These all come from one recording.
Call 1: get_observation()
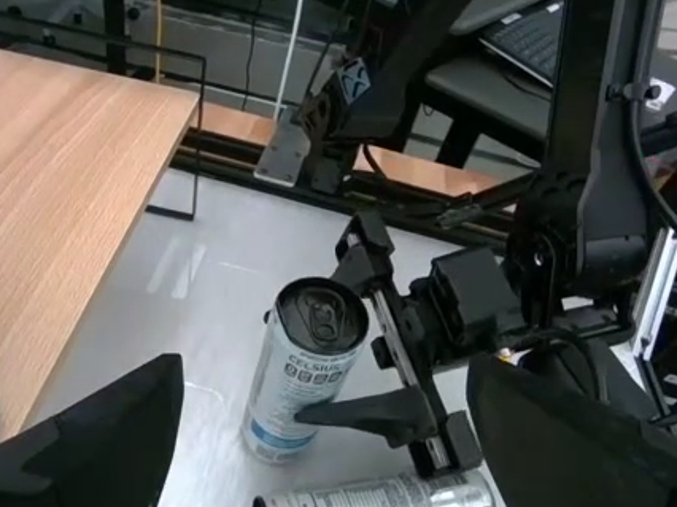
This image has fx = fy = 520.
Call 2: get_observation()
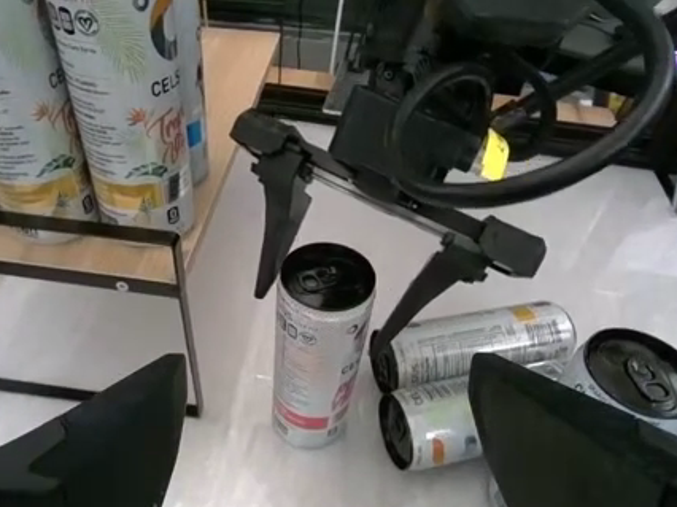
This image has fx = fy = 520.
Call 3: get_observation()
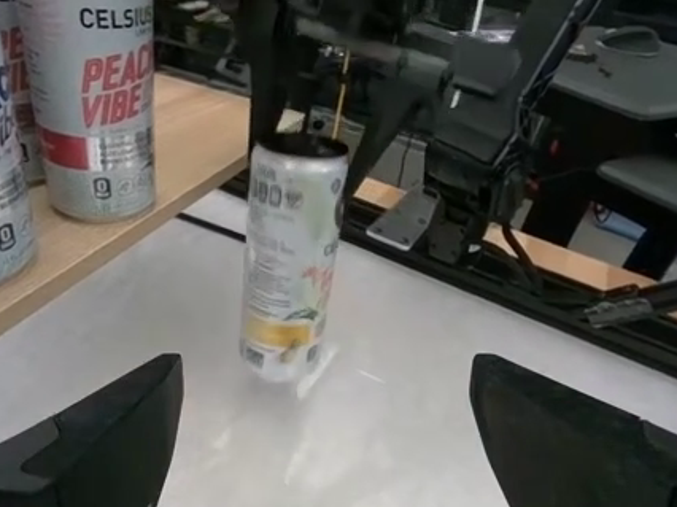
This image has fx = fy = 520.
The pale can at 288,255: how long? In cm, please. Roughly 16 cm at its longest.
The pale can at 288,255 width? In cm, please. I'd say 5 cm.
